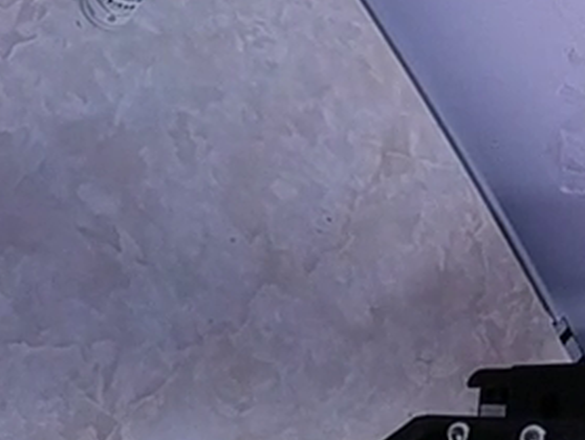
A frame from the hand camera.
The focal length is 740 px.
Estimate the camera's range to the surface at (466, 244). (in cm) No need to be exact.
56
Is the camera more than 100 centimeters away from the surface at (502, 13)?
no
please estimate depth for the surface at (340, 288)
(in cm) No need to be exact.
47
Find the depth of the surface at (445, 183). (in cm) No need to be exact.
57
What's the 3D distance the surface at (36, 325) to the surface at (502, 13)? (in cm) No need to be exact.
48
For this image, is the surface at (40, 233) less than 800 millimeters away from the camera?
yes
